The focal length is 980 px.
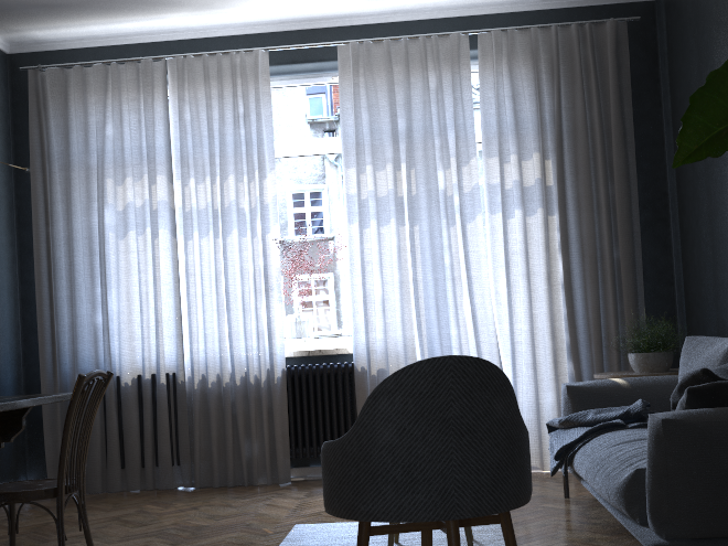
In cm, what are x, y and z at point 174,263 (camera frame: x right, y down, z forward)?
(-121, -6, 628)

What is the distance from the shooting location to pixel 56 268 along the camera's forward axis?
6397mm

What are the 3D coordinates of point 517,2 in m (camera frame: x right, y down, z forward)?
(0.99, -1.74, 6.38)

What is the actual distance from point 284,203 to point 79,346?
1641 mm

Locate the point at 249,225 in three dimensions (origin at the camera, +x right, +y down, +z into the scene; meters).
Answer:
(-0.73, -0.30, 6.26)

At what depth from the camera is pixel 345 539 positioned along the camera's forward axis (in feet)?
13.9

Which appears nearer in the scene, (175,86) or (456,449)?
(456,449)

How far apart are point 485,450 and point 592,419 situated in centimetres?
188

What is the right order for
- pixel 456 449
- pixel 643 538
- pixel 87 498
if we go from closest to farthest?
pixel 456 449
pixel 643 538
pixel 87 498

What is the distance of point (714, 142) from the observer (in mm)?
958

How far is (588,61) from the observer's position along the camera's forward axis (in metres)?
6.16

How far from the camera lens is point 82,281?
637 centimetres

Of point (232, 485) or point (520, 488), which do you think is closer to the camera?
point (520, 488)

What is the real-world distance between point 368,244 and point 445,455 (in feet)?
11.7

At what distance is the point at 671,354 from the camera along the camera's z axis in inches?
203

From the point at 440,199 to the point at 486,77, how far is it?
0.82 meters

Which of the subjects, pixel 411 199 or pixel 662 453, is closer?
pixel 662 453

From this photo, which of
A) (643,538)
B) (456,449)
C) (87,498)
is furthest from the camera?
(87,498)

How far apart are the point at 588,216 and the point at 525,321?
75 cm

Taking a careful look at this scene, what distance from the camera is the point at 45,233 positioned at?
6376 mm

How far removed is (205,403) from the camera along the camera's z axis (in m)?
6.22

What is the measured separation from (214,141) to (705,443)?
167 inches

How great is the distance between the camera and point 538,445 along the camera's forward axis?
6.03 m
